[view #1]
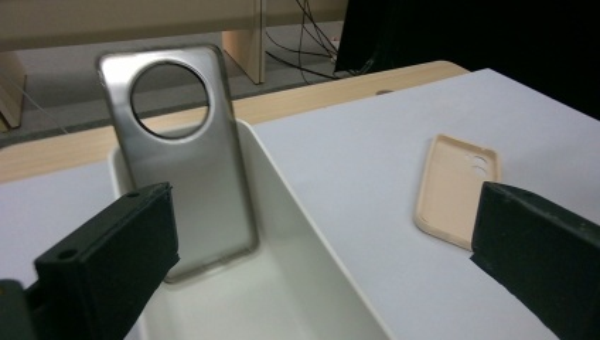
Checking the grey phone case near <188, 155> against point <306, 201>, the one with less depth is the grey phone case near <188, 155>.
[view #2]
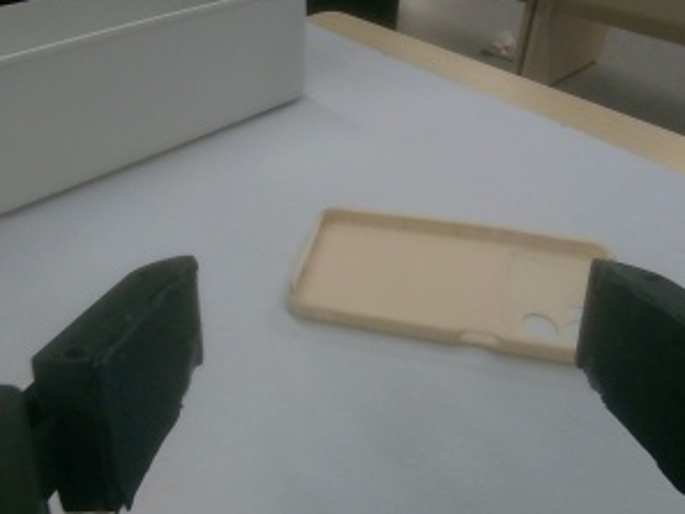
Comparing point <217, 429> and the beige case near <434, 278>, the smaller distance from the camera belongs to point <217, 429>.
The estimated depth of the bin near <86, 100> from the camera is 308 mm.
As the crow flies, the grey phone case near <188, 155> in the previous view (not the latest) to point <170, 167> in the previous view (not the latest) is 16 mm.
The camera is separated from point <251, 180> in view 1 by 259 mm.
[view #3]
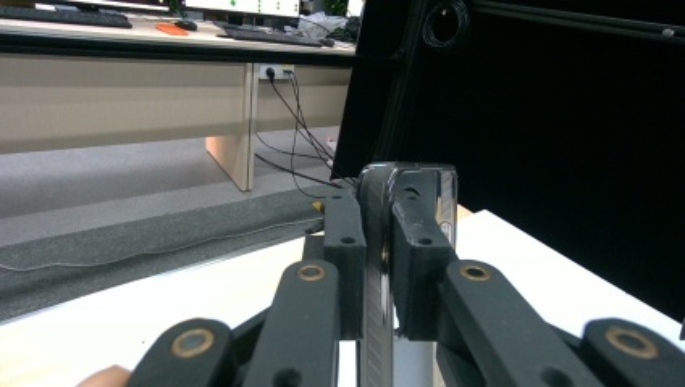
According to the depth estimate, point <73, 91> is 1249 mm from the camera.
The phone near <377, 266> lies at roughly 103 mm from the camera.
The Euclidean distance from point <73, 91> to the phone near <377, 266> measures 1555 mm.
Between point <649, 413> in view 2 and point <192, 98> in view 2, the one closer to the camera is point <649, 413> in view 2.
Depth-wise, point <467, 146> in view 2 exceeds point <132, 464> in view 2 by 302 mm.
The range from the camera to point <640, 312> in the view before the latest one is 80 mm.
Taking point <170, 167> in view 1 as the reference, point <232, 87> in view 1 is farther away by 1556 mm.
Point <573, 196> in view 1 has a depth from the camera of 355 mm.
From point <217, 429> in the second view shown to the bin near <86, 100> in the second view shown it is 222 mm.
